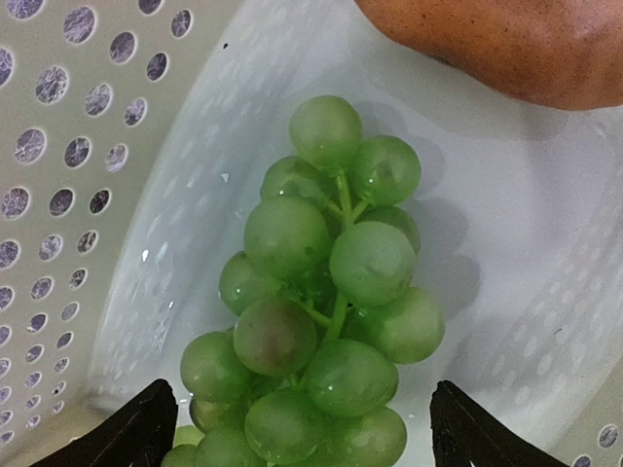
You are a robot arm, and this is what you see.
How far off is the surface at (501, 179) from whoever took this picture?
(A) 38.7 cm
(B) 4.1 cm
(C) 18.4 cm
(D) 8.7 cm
D
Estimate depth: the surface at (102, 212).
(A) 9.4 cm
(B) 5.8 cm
A
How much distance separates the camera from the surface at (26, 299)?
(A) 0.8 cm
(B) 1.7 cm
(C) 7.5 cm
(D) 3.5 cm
C
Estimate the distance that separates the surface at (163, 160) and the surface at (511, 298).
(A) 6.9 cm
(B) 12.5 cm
B
